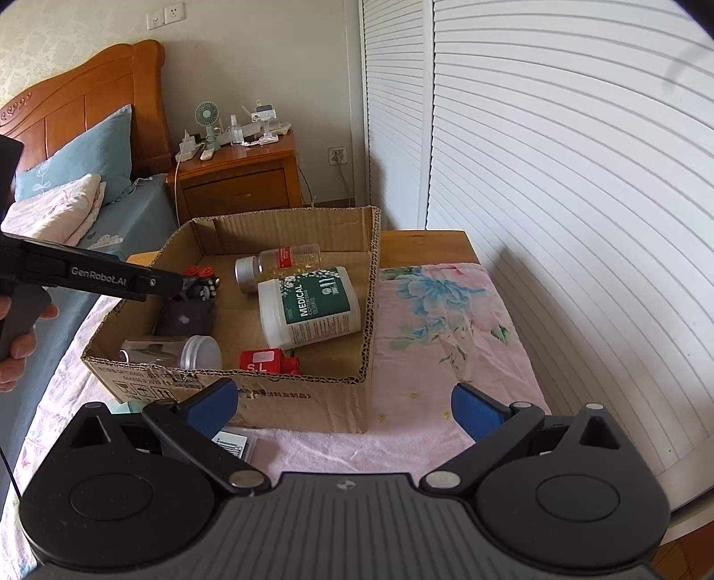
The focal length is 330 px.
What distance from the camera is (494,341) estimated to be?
30.8cm

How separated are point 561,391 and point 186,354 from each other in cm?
47.6

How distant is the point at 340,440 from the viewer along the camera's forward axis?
0.825 feet

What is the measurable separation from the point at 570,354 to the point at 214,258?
0.508 meters

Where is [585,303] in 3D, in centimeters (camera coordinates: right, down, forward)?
(29.7, -0.3, 33.6)

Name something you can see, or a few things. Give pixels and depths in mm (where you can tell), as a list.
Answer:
- small barcoded packet (232, 444)
- pink flowered cloth (446, 312): 342 mm
- bed (67, 201)
- silver lid (202, 353): 255 mm
- red block (268, 362): 261 mm

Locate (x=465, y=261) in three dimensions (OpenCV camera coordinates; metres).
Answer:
(0.156, -0.058, 0.417)

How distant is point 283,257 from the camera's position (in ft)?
1.114

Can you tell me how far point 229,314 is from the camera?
34.3 cm

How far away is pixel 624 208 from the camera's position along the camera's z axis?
0.806 ft

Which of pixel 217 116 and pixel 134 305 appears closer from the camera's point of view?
pixel 134 305

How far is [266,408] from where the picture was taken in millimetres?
229

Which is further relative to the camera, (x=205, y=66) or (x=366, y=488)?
(x=205, y=66)

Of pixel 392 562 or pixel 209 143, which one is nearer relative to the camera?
pixel 392 562

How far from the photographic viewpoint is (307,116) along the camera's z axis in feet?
4.301

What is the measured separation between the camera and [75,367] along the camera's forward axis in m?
0.315

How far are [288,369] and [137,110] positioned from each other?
131.8cm

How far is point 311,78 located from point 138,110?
743mm
